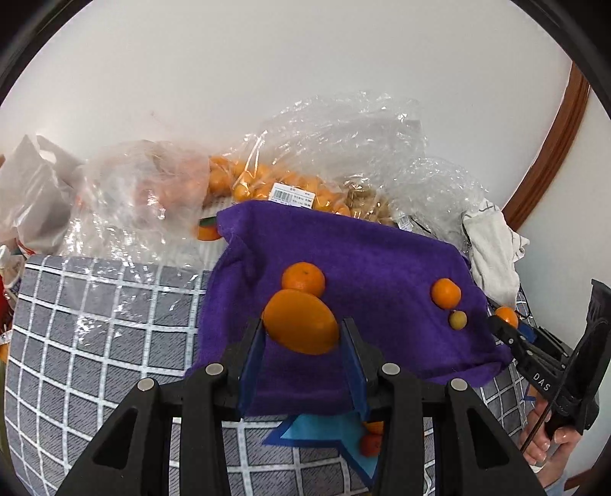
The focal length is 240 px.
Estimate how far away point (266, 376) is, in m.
0.169
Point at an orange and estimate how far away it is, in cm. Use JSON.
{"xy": [302, 276], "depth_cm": 21.4}
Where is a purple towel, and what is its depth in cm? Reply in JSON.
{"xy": [380, 271], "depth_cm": 28.8}
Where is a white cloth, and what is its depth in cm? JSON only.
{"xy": [497, 247], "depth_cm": 31.1}
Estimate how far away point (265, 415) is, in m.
0.143
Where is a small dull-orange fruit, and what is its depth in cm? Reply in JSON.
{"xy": [298, 321], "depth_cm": 10.7}
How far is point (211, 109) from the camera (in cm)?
27.7
